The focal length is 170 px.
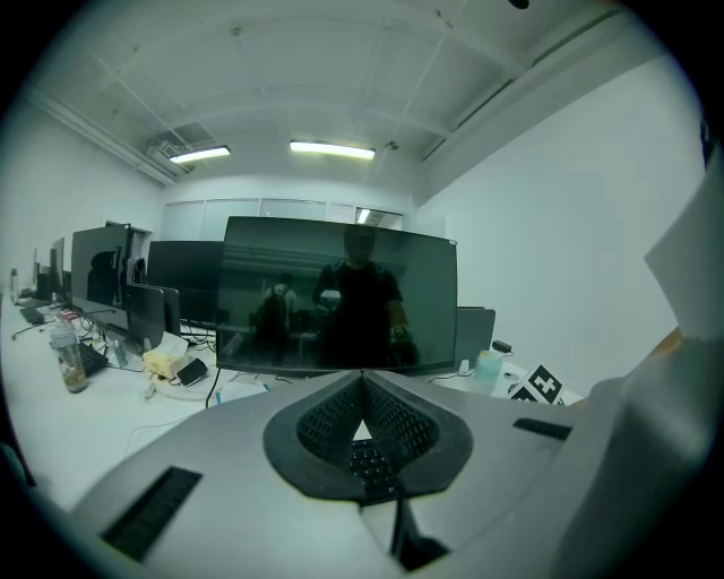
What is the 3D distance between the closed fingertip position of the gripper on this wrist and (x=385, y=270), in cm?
32.8

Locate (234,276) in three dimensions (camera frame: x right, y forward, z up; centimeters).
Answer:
(-29.8, 34.2, 2.6)

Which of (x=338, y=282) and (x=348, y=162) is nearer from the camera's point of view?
(x=338, y=282)

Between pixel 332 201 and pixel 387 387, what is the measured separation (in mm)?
3490

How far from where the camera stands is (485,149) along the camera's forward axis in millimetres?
1647

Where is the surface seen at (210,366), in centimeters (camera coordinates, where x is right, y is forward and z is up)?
(-52.4, 44.1, -27.3)

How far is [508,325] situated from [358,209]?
10.138 ft

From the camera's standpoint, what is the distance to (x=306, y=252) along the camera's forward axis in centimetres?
38.2

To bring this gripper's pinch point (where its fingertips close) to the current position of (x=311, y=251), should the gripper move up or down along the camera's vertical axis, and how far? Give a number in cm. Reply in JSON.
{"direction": "up", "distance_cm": 13.7}

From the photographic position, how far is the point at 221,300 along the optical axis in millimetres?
330

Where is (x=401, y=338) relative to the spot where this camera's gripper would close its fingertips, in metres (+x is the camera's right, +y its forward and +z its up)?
(0.085, 0.304, -0.075)

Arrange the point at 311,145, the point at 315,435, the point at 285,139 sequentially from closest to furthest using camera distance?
the point at 315,435 < the point at 311,145 < the point at 285,139

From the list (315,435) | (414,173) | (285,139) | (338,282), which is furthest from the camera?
(414,173)

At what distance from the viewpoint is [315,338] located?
37.0 cm

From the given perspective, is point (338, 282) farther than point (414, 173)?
No

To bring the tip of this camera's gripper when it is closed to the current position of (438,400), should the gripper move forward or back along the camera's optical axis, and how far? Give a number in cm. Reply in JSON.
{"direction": "back", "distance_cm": 4.5}

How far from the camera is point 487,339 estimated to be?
0.597m

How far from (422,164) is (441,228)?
198.1cm

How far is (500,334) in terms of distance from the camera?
1431 millimetres

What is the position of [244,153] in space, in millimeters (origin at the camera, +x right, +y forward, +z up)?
(-2431, 2546, 2758)

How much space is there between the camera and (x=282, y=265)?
0.368m

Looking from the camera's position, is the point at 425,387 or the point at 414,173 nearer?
the point at 425,387

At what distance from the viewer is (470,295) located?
1907 mm

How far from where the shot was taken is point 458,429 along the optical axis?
4.6 centimetres

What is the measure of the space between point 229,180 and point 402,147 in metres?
3.661

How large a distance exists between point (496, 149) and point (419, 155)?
2.201 meters

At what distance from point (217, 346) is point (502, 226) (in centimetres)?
232.1
